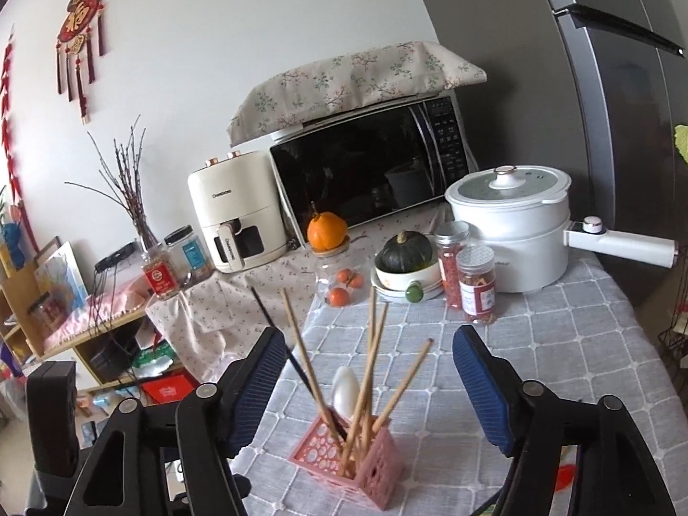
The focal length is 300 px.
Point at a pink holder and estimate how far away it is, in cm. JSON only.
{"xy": [316, 454], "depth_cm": 23.9}
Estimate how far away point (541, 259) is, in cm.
42.1
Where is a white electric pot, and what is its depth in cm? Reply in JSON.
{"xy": [516, 209], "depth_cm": 39.1}
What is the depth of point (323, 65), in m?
0.531
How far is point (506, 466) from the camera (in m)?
0.227
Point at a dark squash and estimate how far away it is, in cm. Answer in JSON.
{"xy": [406, 252], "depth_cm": 54.0}
